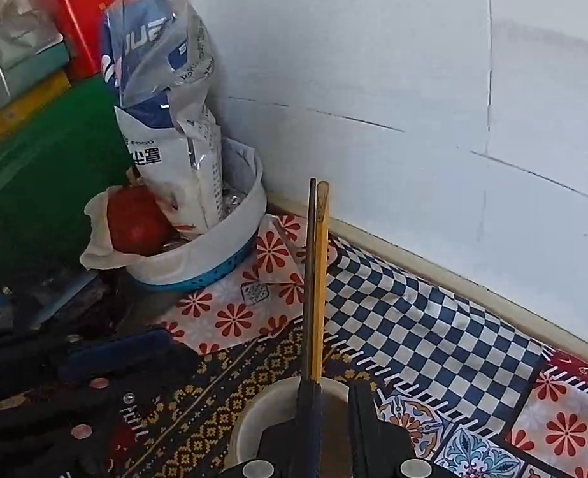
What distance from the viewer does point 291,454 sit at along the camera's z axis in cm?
7.8

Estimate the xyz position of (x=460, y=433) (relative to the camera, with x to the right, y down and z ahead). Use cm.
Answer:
(13.2, 15.2, 26.4)

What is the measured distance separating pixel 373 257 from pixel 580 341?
0.21 metres

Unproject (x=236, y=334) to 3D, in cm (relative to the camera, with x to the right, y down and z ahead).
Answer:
(-6.0, 9.7, 39.2)

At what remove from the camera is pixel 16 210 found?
15.56 inches

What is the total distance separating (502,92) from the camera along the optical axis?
198mm

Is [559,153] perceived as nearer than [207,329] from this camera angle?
Yes

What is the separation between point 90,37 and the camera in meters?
0.39

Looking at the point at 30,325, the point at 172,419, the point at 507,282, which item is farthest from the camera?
the point at 30,325

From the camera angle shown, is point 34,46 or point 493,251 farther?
point 34,46

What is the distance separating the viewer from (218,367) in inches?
14.66

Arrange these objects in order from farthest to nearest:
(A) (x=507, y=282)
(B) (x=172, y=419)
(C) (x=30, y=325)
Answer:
1. (C) (x=30, y=325)
2. (B) (x=172, y=419)
3. (A) (x=507, y=282)

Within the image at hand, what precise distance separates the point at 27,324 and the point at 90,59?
0.33m

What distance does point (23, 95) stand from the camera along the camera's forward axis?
1.281 feet

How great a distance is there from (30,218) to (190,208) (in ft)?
0.80

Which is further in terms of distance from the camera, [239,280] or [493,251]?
[239,280]

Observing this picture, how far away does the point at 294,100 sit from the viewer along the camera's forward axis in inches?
13.65

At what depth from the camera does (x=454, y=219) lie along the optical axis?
0.29 m

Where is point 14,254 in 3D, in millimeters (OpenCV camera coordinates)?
(-359, 5, 413)

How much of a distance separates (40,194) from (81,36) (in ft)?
0.65

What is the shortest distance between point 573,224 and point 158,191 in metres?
0.34

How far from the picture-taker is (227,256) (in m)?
0.39

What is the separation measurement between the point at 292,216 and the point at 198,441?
0.26 m
